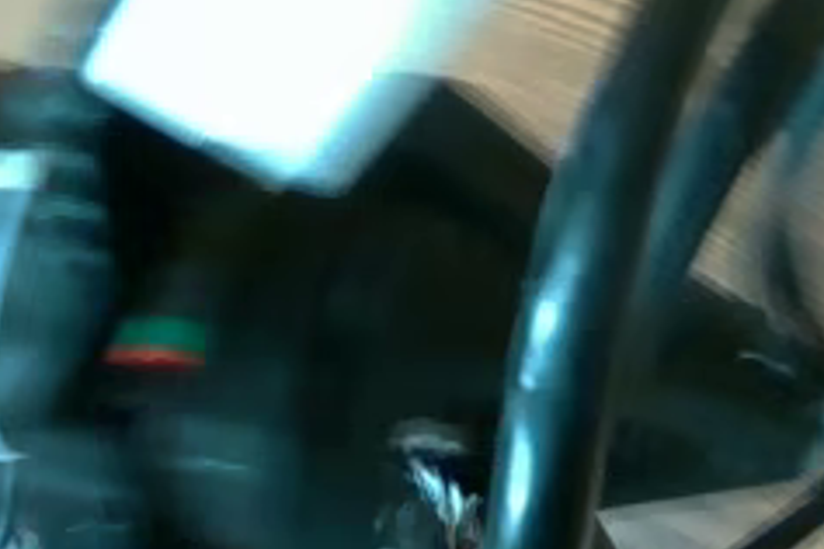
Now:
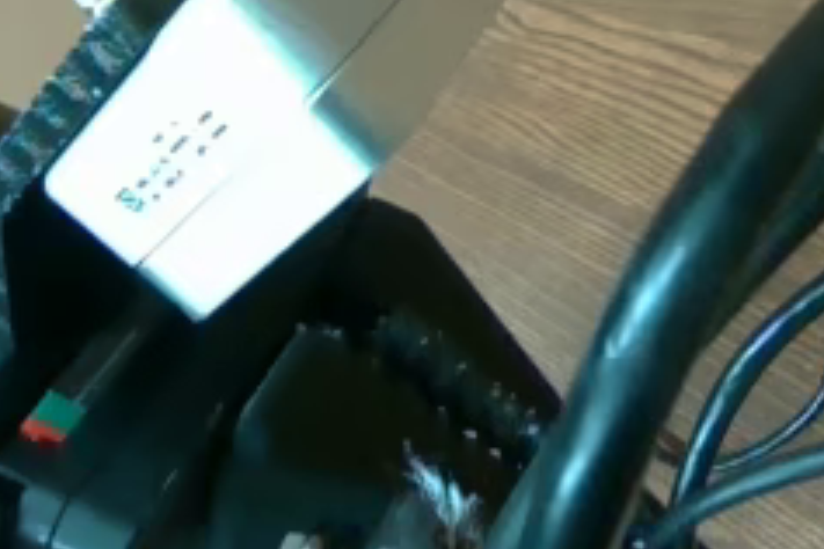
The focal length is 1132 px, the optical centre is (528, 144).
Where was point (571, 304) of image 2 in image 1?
hidden
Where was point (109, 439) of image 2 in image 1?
moved
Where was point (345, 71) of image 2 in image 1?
moved
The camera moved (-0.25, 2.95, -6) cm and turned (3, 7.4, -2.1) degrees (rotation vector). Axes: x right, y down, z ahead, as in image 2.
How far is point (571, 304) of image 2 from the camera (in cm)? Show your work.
Same point in image 1: hidden, so can't triangulate
Depth by eye ≈ 47.6 cm
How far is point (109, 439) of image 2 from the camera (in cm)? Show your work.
Same point in image 1: it moved, so can't triangulate
Depth by eye ≈ 13.8 cm
